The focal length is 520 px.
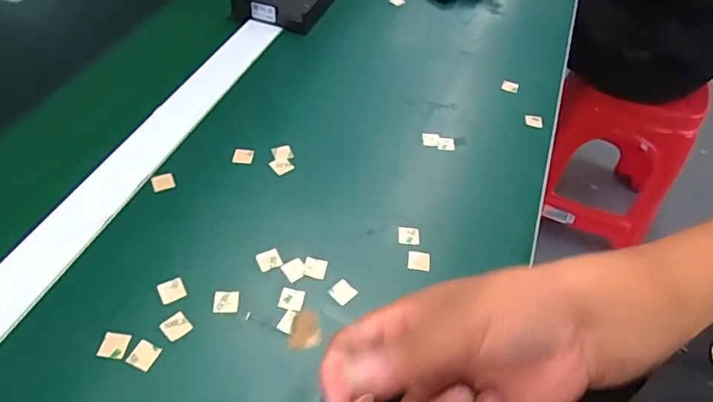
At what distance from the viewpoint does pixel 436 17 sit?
1.985ft

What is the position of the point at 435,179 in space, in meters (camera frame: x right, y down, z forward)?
(0.067, -0.018, 0.440)

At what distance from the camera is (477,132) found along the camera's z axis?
1.556 ft

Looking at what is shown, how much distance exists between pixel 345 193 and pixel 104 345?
0.651 ft

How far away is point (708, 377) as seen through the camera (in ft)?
0.79

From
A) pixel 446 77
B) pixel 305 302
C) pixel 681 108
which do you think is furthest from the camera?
pixel 681 108

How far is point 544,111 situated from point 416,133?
141 mm

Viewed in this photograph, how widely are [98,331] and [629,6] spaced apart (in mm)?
968

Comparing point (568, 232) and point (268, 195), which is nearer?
point (268, 195)

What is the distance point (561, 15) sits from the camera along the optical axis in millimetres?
669

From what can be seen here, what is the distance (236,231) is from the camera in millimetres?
382

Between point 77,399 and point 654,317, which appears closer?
point 654,317

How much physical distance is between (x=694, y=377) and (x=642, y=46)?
82.5 centimetres

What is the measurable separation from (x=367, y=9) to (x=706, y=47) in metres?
0.66

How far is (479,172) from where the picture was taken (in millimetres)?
453

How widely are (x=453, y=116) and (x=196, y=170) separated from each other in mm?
238

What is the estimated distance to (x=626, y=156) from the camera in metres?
1.49

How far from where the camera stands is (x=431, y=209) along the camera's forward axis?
1.377 feet

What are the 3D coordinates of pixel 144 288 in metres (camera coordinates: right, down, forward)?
(-0.140, 0.058, 0.342)

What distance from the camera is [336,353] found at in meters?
0.27

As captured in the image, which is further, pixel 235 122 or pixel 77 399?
pixel 235 122

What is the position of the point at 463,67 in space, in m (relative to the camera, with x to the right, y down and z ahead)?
(0.113, -0.140, 0.544)

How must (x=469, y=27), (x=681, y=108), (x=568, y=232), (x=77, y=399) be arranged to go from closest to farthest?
(x=77, y=399), (x=469, y=27), (x=681, y=108), (x=568, y=232)
